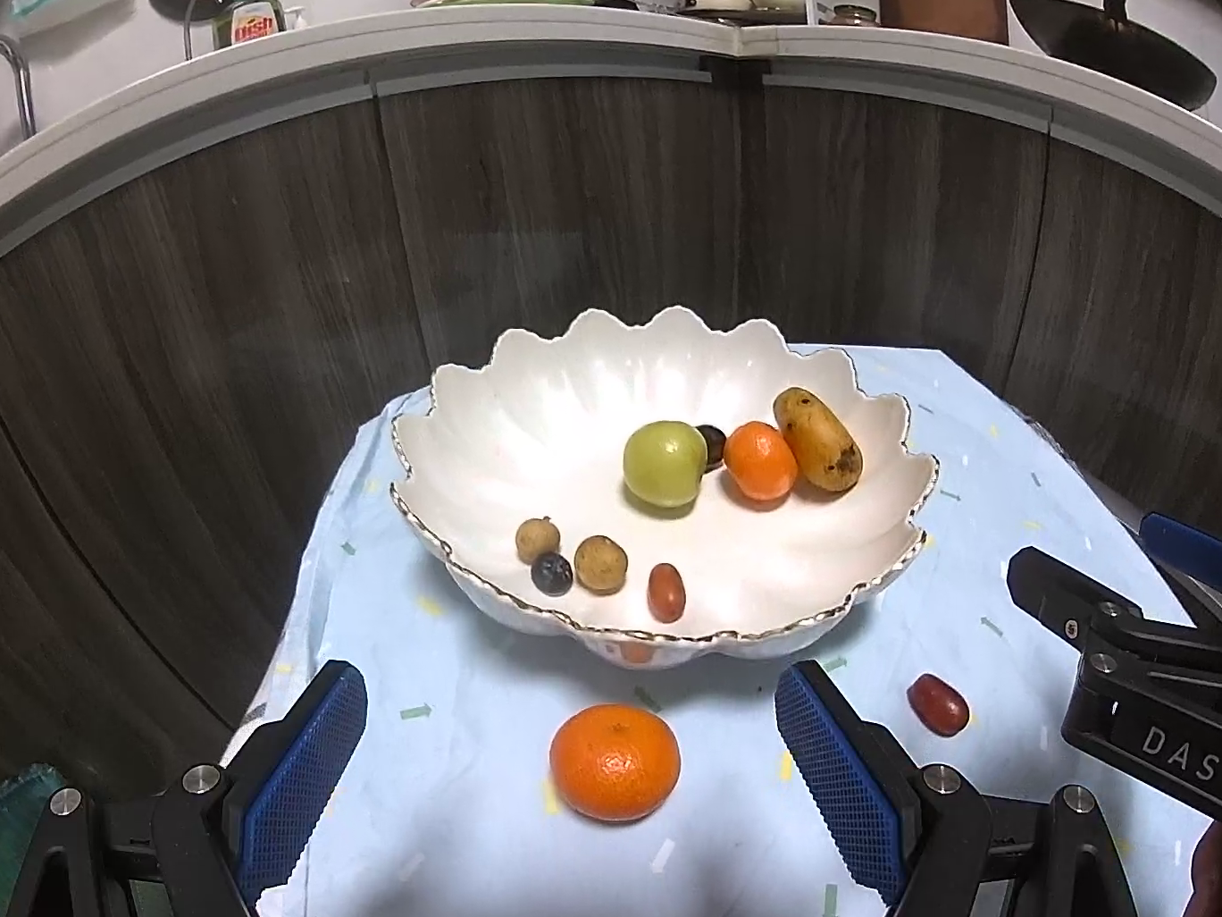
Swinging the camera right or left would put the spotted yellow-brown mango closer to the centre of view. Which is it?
Right.

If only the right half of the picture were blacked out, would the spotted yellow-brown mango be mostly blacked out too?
Yes.

